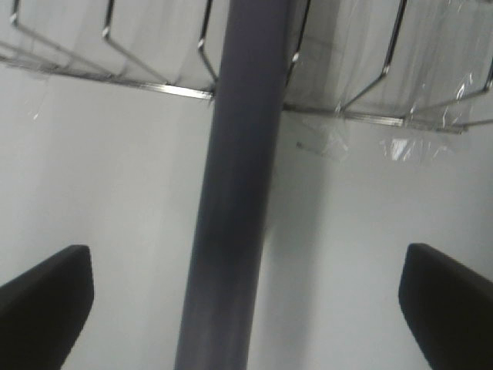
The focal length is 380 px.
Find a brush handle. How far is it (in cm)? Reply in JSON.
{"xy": [236, 193], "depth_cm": 15.8}
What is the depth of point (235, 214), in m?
0.157
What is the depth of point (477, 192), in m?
0.245
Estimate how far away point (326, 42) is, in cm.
24.3
